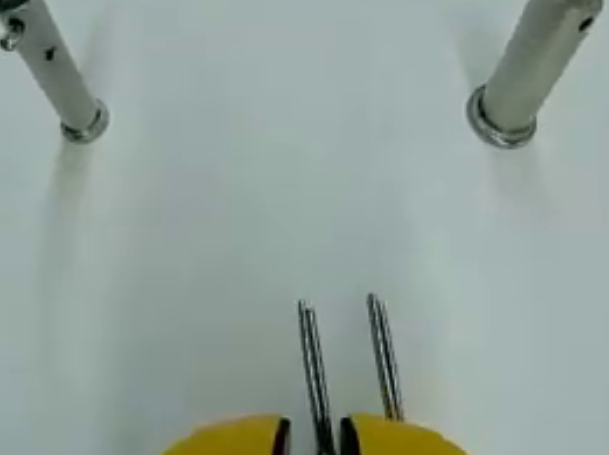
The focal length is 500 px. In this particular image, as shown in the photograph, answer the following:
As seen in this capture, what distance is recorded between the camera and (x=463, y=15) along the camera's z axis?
0.187 metres

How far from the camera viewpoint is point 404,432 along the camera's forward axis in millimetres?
101

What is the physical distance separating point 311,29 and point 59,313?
0.137m

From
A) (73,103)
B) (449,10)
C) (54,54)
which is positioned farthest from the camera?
(449,10)

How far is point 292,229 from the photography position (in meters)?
0.149

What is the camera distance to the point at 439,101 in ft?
0.554

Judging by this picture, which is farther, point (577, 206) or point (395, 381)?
point (577, 206)

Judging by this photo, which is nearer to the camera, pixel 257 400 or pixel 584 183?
pixel 257 400

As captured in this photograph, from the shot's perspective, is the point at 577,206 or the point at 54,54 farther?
the point at 577,206

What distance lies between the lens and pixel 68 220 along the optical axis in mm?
149

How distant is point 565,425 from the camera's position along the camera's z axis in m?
0.126

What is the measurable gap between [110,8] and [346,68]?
10.7 centimetres

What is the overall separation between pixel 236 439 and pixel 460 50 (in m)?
0.159

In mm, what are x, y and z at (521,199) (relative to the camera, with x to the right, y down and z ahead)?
(73, -9, 154)

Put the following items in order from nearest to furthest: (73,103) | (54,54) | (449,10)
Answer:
1. (54,54)
2. (73,103)
3. (449,10)

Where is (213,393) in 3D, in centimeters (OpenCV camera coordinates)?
(-2.5, 4.6, 13.0)

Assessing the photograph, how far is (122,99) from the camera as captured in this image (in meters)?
0.168

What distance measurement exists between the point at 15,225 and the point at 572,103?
0.211 metres

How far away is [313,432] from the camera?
12.6 centimetres

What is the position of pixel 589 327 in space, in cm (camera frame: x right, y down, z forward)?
(9.1, 3.3, 13.7)

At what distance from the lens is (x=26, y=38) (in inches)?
4.42

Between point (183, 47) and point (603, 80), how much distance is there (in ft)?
0.572

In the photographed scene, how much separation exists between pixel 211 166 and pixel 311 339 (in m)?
0.064
